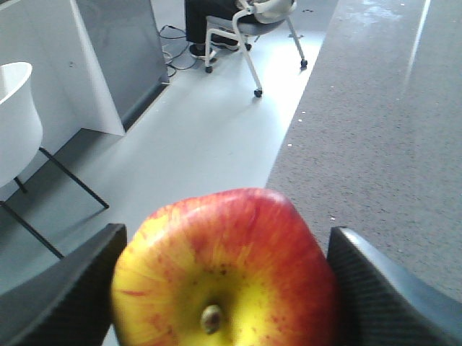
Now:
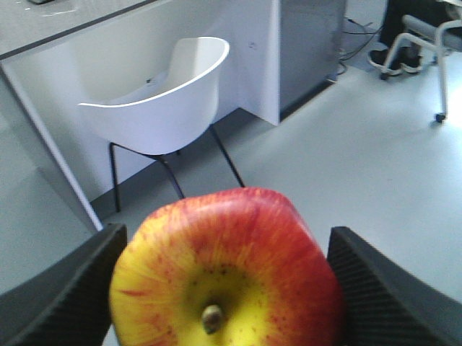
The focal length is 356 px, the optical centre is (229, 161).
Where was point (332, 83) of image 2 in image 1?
[166, 85]
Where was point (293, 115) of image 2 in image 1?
[137, 122]
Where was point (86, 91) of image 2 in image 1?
out of view
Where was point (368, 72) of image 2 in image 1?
[195, 69]
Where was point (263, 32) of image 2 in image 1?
[76, 50]
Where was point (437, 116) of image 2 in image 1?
[255, 92]
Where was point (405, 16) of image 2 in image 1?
[207, 17]
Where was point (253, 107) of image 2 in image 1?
[94, 124]
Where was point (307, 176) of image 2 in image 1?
[161, 171]
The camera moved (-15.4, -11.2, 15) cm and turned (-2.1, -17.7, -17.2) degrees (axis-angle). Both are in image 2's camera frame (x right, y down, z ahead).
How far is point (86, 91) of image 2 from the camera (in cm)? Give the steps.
Same point in image 1: out of view, so can't triangulate
Depth ≈ 133.8 cm
